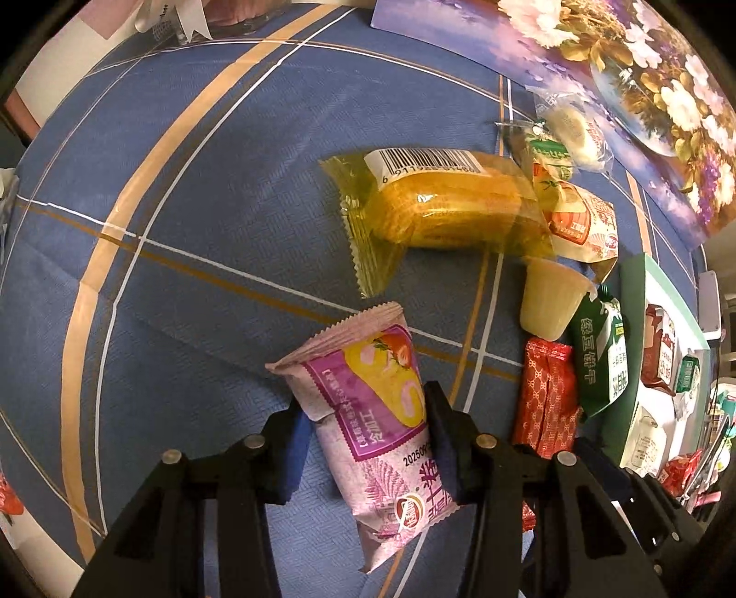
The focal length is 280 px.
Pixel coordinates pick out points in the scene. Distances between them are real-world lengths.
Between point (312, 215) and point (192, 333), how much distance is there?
0.086 meters

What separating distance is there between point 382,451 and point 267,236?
113mm

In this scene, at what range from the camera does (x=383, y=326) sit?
108mm

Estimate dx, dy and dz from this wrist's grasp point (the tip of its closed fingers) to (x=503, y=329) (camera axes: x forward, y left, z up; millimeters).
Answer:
(14, -76, 27)

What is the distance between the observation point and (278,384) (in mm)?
124

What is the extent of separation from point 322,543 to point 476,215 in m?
0.178

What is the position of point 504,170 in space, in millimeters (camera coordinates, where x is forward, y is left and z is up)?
(115, -68, 72)

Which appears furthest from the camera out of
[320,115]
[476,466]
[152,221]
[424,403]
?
[320,115]

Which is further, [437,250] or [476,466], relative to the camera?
[437,250]

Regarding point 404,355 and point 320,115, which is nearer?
point 404,355

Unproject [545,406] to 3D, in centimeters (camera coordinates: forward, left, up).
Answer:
(13.0, -10.1, -5.1)

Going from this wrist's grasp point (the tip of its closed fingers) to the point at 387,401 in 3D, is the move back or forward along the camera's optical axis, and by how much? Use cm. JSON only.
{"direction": "back", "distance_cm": 4.0}

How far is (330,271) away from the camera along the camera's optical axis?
0.136 meters

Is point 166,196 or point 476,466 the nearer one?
point 476,466

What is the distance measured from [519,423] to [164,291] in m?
0.204

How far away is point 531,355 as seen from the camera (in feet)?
0.450

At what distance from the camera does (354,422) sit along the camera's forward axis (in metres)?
0.086

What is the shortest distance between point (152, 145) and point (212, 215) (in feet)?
0.322

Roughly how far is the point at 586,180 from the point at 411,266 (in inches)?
8.39

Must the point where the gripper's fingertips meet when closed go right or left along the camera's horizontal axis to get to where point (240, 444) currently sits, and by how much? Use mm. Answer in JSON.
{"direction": "left", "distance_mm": 39}

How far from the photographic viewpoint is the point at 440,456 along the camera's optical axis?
8.6 cm

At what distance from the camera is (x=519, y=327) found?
5.74 inches

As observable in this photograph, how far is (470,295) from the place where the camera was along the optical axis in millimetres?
144

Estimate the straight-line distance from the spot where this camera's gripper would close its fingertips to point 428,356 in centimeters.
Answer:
3.4

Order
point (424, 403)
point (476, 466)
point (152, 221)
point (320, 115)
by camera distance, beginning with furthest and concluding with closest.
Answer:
point (320, 115)
point (152, 221)
point (424, 403)
point (476, 466)

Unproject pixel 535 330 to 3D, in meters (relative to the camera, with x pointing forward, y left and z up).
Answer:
(0.128, -0.087, -0.007)

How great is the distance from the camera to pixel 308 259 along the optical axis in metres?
0.135
